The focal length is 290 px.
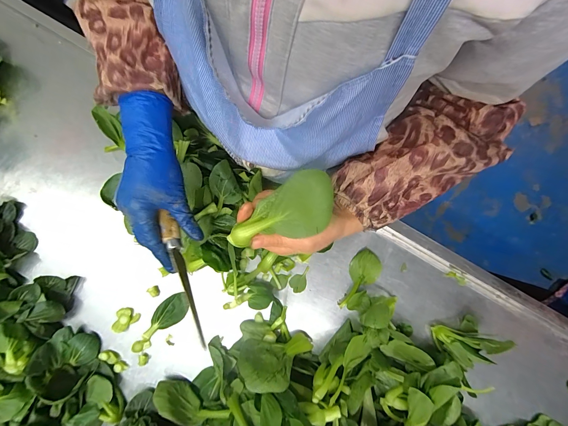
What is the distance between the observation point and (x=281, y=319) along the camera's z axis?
0.41m

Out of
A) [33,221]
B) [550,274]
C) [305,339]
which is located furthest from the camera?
[550,274]

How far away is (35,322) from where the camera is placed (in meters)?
0.39

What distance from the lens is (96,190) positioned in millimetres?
452

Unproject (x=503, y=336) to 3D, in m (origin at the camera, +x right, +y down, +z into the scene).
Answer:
(0.325, 0.183, 0.425)

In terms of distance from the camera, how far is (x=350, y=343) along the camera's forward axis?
0.39m

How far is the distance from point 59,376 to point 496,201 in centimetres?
159.7

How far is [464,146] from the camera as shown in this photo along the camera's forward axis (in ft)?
0.99

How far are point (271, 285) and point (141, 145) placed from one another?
26.1cm

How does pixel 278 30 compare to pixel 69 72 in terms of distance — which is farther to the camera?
pixel 69 72

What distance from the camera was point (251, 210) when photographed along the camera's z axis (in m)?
0.28

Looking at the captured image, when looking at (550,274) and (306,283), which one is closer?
(306,283)

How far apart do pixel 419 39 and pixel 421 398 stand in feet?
1.20

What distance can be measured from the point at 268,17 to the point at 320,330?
39.4cm

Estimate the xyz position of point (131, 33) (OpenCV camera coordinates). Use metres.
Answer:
(-0.154, -0.181, 0.290)

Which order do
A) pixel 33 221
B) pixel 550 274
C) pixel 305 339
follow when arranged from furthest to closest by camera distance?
1. pixel 550 274
2. pixel 33 221
3. pixel 305 339

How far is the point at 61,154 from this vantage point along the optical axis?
472mm

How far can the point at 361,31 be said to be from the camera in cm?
17.7

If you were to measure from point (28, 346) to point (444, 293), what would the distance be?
587 millimetres

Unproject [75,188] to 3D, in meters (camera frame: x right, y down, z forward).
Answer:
(-0.330, -0.038, 0.455)

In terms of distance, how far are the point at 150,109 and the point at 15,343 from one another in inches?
13.77

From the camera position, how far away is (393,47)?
184 mm

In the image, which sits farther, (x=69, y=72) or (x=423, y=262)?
(x=69, y=72)
